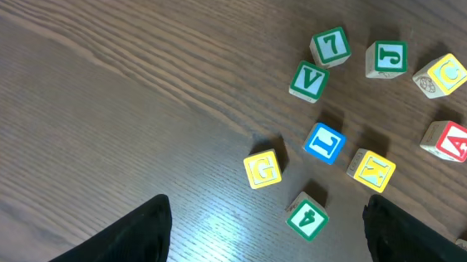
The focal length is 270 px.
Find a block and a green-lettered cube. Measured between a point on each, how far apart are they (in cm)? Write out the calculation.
Block: at (443, 75), depth: about 25.0 cm
Green-lettered cube: at (308, 83), depth: about 25.7 cm
Offset across the image: about 12.5 cm
Depth offset = 25.7 - 25.0 = 0.7 cm
Straight-line distance = sqrt(offset across the image^2 + depth offset^2) = sqrt(12.5^2 + 0.7^2) = 12.5 cm
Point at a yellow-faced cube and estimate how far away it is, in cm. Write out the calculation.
Pixel: (262, 167)
Edges: (258, 153), (267, 185)
Apparent size = sqrt((267 - 258)^2 + (185 - 153)^2) = 33 px
True size: about 3.0 cm
Depth = focal length * true size / apparent size = 270 * 3.0 / 33 = 24.5 cm
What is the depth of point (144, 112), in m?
0.297
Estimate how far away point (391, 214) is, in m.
0.077
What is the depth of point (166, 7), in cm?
30.3
